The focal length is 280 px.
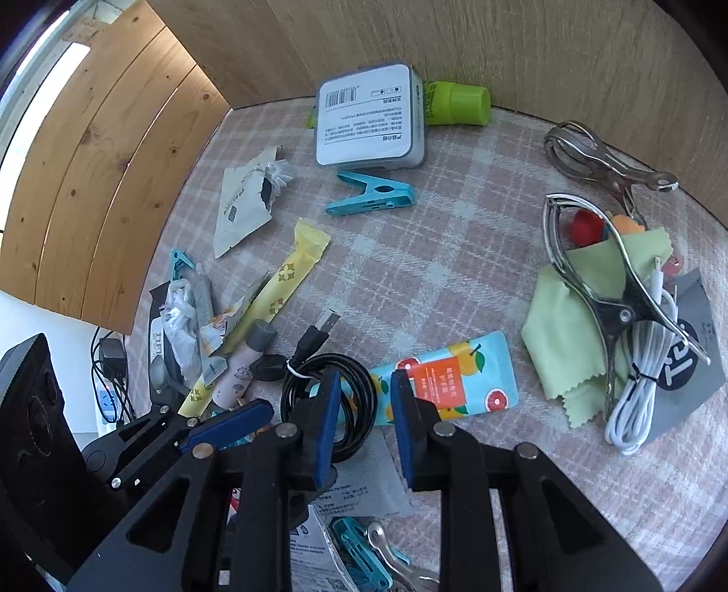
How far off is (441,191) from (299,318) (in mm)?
115

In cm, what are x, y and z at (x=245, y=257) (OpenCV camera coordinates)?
(-9.4, -3.6, 20.5)

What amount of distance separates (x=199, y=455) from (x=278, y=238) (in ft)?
0.528

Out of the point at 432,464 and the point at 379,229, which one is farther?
the point at 379,229

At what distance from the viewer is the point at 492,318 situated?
0.414 feet

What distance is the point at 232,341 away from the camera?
17.2 cm

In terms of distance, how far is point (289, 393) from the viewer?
0.467 ft

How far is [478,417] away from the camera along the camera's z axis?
121mm

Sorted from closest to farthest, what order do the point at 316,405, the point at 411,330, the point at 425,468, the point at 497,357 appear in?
the point at 425,468 < the point at 316,405 < the point at 497,357 < the point at 411,330

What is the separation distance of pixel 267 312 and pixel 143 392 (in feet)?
0.869

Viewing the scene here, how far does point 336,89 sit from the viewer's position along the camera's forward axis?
141 millimetres

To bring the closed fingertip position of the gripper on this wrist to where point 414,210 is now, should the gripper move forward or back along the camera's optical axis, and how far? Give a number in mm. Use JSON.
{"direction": "forward", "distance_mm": 23}

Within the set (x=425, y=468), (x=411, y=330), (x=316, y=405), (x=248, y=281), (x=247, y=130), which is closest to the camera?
(x=425, y=468)

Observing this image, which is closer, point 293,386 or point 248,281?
point 293,386

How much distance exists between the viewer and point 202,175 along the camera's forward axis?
0.274 meters

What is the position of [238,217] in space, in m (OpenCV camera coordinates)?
(-0.096, -0.066, 0.191)

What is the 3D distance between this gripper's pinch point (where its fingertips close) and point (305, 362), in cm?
3.5

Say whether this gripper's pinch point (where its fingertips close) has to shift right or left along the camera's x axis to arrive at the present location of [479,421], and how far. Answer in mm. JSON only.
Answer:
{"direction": "right", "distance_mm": 55}

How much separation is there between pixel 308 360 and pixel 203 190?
0.827ft

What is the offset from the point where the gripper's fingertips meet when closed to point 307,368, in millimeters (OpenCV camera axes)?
(-31, -3, 13)

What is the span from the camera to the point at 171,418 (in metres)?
0.129

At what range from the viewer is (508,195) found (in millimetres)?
130

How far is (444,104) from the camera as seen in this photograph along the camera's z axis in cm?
13.2

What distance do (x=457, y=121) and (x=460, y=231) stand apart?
75 mm

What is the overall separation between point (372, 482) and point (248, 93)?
38.5cm

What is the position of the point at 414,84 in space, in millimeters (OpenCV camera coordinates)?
(28, -125, 122)

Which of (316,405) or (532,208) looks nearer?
(316,405)
